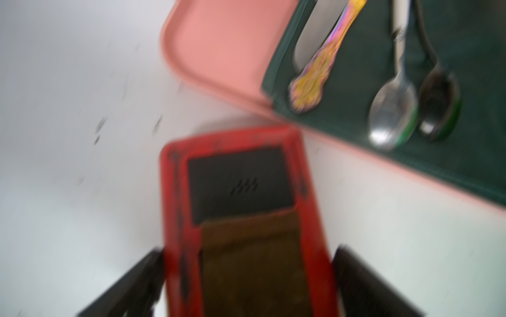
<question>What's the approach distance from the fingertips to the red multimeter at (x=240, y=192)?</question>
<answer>0.010 m.</answer>
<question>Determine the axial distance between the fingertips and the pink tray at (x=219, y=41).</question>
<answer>The pink tray at (x=219, y=41) is 0.106 m ahead.</answer>
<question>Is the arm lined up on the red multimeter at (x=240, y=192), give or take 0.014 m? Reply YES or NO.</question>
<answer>NO</answer>
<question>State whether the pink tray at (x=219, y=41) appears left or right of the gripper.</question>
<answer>I'd say left.</answer>
